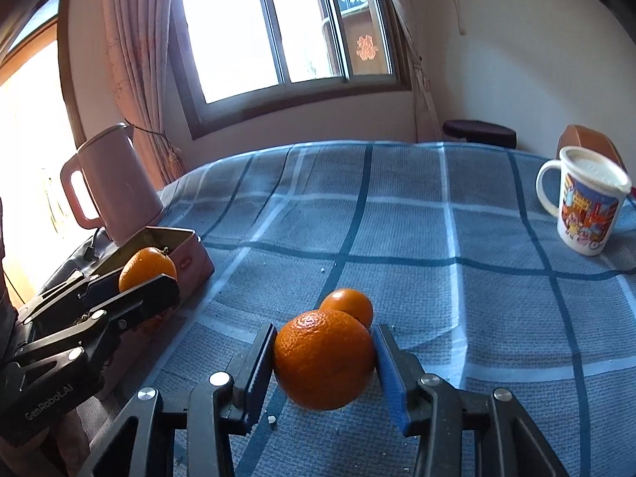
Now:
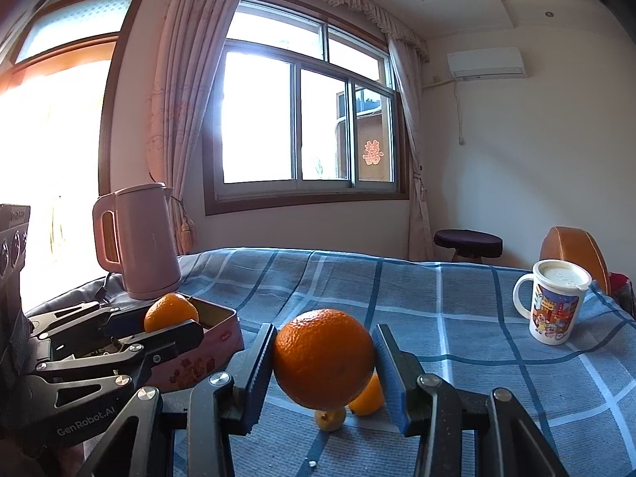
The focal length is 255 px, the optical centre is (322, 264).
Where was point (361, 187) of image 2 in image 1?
[358, 81]
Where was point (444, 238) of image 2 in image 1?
[453, 127]
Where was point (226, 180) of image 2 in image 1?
[208, 100]
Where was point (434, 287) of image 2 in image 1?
[438, 172]
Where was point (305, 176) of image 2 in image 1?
[294, 79]
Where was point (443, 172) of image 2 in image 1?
[446, 62]
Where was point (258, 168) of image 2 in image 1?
[240, 80]
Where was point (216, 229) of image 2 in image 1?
[207, 150]
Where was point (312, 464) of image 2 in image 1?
[272, 419]
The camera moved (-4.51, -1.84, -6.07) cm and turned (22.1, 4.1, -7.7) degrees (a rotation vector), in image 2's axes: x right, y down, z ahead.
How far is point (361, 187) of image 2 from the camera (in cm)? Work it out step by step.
Same point in image 1: (358, 81)
Lens distortion: too large to triangulate
Depth ≈ 195.7 cm
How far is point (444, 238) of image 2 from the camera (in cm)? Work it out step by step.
Same point in image 1: (453, 127)
Lens distortion: too large to triangulate
Depth ≈ 185.9 cm
